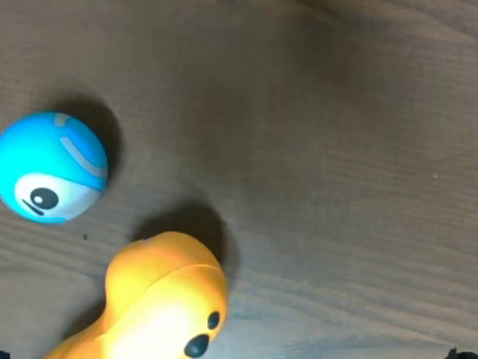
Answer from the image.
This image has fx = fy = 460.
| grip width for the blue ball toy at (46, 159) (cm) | 6 |
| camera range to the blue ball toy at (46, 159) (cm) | 22 |
